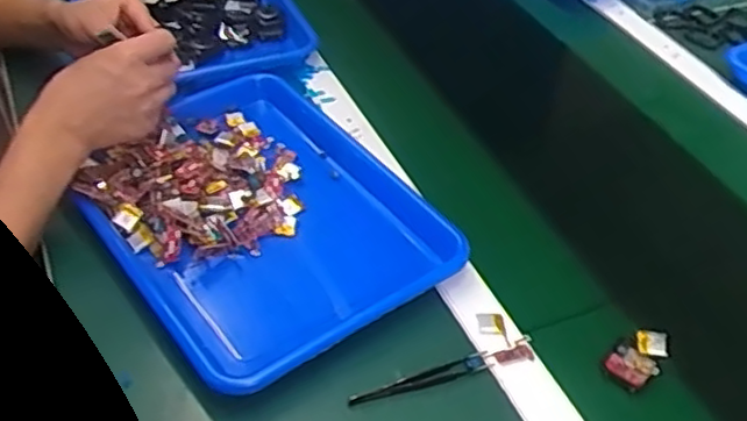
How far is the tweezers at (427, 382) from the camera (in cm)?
59.6
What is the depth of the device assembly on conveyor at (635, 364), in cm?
61.7
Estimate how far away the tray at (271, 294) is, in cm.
69.8
